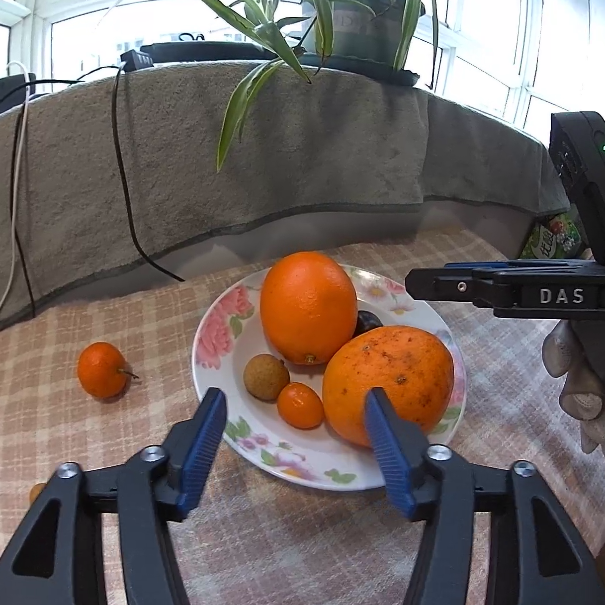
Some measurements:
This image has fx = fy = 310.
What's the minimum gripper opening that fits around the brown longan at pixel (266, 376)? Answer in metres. 0.026
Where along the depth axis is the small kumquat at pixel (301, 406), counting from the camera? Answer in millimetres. 168
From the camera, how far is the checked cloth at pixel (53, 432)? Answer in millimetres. 151
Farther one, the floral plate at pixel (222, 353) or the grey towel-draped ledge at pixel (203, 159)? grey towel-draped ledge
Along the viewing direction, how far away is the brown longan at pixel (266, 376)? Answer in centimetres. 17.4
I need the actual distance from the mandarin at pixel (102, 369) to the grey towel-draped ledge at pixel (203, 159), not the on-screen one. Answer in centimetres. 18.5
